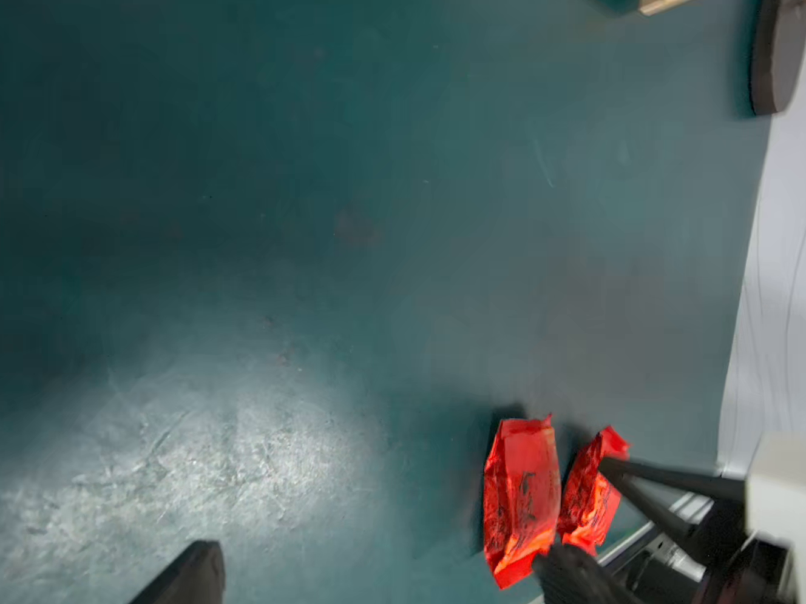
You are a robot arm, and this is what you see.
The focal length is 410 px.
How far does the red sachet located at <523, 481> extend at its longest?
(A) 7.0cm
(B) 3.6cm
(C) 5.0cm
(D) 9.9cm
(D)

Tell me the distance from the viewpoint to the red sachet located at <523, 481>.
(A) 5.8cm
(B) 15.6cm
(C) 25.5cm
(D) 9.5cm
(C)

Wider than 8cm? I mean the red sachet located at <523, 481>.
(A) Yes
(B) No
(B)

